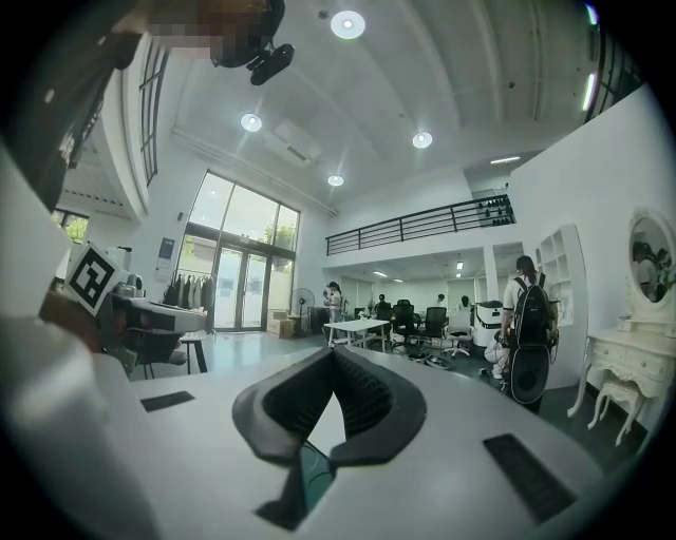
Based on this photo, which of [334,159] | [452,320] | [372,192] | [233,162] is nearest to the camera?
[452,320]

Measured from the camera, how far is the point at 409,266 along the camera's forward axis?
5.128 meters

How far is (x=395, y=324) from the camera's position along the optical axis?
11.793 feet

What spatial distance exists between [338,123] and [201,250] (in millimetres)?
4921

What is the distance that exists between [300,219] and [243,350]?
475.3cm

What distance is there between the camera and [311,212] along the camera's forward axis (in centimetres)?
624.8

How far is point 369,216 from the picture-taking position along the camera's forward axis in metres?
5.572

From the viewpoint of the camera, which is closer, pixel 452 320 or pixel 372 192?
pixel 452 320

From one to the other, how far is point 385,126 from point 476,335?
17.727 ft

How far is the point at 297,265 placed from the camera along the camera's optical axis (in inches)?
215.48

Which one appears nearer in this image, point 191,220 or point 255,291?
point 191,220

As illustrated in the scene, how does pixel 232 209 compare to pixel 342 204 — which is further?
pixel 342 204

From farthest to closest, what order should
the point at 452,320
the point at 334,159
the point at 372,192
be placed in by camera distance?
the point at 372,192, the point at 334,159, the point at 452,320

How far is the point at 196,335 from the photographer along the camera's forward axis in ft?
3.645

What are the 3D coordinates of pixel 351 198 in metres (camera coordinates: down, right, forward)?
(-2.831, 0.674, 6.391)

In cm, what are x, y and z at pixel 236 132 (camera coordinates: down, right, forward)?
(-368.4, -272.5, 318.0)

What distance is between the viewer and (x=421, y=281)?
7480 mm

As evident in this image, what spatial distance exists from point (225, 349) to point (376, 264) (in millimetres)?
4731

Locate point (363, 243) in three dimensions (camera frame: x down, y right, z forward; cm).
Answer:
(-79.7, 100.1, 546.8)

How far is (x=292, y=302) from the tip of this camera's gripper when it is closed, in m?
5.498

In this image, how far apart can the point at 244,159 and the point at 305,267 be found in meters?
4.053

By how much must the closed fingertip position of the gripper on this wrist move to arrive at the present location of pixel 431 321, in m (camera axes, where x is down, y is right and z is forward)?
(1.186, 2.158, 3.033)

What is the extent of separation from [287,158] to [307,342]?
539.4 centimetres

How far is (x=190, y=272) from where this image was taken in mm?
3044

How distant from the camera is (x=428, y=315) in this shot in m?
3.258

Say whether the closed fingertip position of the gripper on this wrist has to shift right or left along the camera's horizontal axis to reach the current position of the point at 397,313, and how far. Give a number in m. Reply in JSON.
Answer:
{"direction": "right", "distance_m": 1.525}

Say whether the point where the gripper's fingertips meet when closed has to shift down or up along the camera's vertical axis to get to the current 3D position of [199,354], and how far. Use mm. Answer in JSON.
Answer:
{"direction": "down", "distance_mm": 724}
